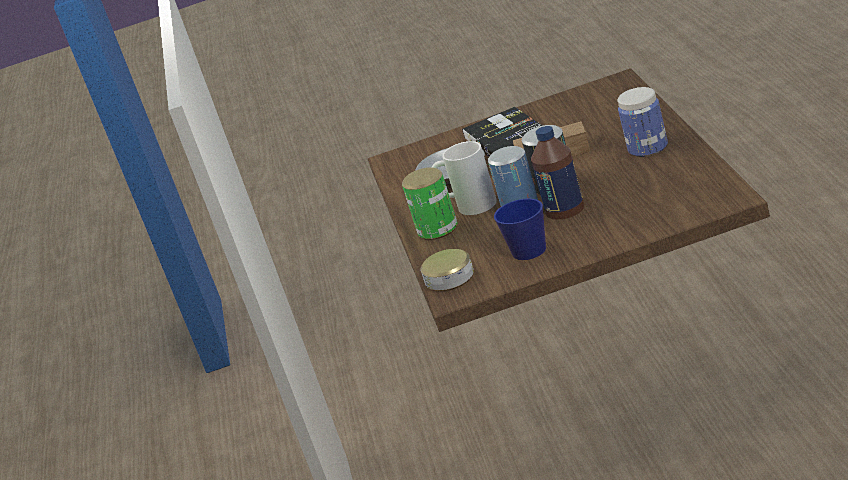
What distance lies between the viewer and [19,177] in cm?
549.1

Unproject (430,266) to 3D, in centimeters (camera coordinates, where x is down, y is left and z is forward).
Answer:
(4.4, -1.1, 245.3)

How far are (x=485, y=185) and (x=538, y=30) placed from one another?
2780 mm

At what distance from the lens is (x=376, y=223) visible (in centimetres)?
431.2

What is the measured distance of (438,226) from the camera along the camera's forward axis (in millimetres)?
2595

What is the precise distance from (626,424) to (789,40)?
1.948 meters

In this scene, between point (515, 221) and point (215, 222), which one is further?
point (515, 221)

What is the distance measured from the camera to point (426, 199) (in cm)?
256.9

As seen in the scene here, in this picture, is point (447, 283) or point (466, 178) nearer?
point (447, 283)

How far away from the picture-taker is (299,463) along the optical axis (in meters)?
3.345

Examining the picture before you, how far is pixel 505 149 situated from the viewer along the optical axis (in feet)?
8.404

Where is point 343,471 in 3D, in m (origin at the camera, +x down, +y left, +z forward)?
(0.471, 0.164, 3.001)

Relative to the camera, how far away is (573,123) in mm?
2875

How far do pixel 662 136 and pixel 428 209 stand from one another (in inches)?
17.63

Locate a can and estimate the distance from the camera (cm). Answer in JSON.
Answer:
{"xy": [511, 175], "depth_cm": 252.8}

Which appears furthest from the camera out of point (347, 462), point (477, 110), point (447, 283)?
point (477, 110)

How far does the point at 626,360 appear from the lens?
131.49 inches

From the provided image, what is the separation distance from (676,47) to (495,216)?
8.384ft

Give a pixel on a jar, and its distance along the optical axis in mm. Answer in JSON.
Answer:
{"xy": [642, 122], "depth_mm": 2625}
